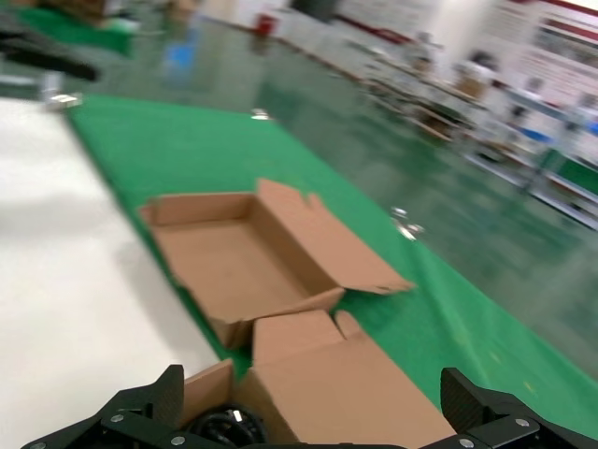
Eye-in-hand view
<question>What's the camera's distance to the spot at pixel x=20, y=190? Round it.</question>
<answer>55 centimetres.</answer>
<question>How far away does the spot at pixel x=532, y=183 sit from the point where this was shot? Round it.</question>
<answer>465 centimetres.</answer>
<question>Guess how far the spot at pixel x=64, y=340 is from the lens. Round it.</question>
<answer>38 centimetres.</answer>
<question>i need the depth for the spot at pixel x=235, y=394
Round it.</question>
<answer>37 centimetres.</answer>
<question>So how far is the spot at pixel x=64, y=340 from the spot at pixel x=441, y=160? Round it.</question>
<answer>487 centimetres.</answer>
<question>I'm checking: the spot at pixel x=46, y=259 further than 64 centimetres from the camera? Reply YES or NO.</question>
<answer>NO.</answer>
